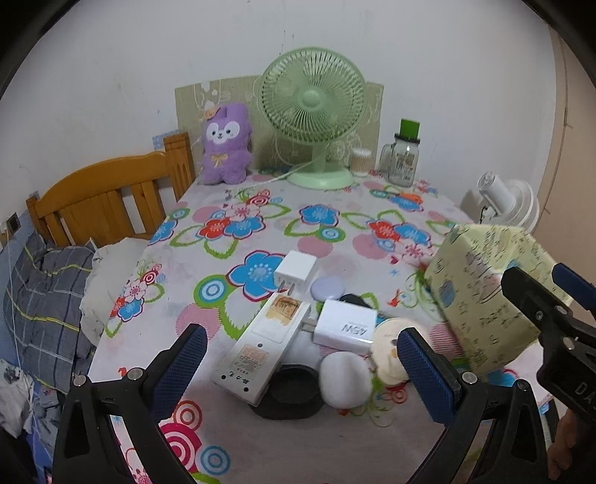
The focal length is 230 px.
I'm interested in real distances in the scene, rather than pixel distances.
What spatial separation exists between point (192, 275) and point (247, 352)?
0.16 metres

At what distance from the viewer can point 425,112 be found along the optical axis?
534 millimetres

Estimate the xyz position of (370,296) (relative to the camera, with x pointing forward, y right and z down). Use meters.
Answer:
(0.269, 0.085, 0.044)

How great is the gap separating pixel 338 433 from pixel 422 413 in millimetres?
82

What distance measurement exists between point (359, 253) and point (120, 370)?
352 mm

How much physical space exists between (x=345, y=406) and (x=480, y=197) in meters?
1.02

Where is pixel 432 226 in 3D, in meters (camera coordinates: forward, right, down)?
(0.402, 0.264, -0.067)

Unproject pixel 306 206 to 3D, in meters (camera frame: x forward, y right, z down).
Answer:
(0.441, 0.011, -0.105)

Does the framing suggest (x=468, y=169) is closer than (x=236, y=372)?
No

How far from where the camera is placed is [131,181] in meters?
0.54

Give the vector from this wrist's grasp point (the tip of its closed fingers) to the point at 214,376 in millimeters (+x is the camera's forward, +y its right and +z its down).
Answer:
(35, -73, 63)

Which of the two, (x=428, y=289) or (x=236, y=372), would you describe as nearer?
(x=236, y=372)

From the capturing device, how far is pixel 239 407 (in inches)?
6.56

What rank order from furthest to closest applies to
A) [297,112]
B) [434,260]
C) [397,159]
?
[397,159] > [297,112] > [434,260]

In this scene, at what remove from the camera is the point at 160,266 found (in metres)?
0.30

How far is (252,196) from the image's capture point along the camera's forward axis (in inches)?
18.95

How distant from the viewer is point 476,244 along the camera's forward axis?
0.23 meters

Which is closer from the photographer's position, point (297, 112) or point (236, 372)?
point (236, 372)

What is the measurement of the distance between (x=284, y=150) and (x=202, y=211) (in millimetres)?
317

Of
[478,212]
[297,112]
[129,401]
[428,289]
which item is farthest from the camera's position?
[478,212]

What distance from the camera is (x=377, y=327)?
22.3cm

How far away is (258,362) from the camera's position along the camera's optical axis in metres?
0.18

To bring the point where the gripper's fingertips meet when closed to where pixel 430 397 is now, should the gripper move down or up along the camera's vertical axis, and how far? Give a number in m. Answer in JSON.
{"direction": "down", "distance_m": 0.018}

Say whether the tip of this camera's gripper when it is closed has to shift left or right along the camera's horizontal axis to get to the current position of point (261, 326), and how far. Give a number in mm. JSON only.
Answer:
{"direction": "left", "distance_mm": 37}

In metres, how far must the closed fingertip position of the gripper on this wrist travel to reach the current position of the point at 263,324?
0.09

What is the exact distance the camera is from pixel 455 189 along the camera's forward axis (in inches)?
28.31

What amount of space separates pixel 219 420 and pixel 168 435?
55 millimetres
